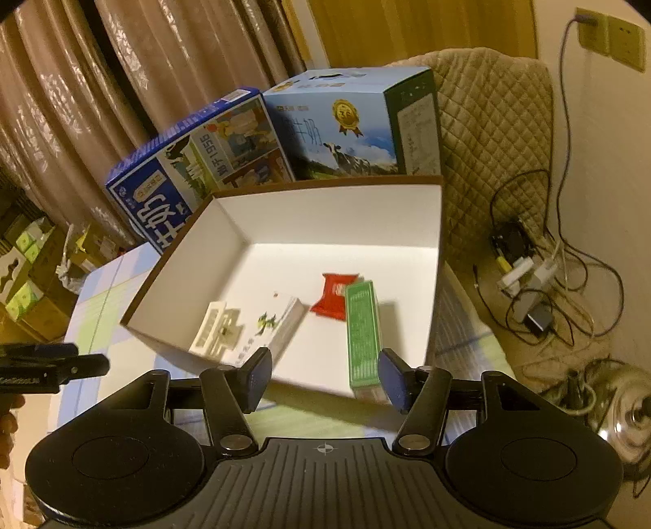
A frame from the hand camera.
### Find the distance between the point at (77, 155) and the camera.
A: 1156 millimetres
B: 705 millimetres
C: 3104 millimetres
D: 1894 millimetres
A: 1156 millimetres

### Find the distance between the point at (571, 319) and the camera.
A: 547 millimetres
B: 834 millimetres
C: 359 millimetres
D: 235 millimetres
A: 547 millimetres

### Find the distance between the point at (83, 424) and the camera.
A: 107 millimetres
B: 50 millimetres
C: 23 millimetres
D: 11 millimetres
B: 50 millimetres

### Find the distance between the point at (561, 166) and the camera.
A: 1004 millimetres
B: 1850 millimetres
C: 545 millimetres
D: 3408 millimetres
C: 545 millimetres

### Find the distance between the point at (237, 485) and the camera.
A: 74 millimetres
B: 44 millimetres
B: 44 millimetres

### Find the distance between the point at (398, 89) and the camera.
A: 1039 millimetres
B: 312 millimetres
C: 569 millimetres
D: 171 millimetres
B: 312 millimetres

